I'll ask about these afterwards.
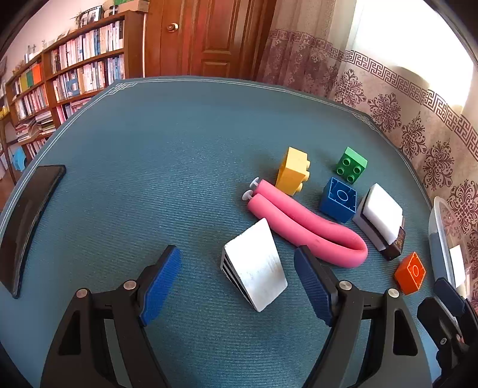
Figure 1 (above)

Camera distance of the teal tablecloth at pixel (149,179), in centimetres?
15.9

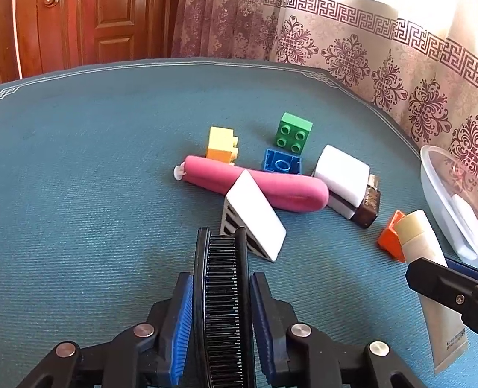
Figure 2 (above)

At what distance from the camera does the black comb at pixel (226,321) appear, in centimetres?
10.3

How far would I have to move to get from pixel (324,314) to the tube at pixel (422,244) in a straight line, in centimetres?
7.6

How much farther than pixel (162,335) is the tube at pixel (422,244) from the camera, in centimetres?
5.3

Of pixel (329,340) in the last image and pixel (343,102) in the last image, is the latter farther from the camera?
yep

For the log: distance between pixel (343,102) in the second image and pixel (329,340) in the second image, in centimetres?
45.5

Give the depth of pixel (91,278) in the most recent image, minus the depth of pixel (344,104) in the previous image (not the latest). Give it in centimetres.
-30.0

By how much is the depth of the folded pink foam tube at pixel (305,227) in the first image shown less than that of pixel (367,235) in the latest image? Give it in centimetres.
6.5

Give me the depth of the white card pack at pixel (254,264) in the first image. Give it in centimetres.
9.6

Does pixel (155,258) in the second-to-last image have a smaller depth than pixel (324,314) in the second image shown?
yep

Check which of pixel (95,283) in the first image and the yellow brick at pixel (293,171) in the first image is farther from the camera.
yellow brick at pixel (293,171) in the first image

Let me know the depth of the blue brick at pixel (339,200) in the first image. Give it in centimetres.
14.9

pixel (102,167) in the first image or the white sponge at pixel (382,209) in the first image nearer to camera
white sponge at pixel (382,209) in the first image

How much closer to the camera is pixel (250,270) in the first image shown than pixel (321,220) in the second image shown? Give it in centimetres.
11.2

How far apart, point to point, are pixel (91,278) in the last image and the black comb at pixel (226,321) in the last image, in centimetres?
9.0

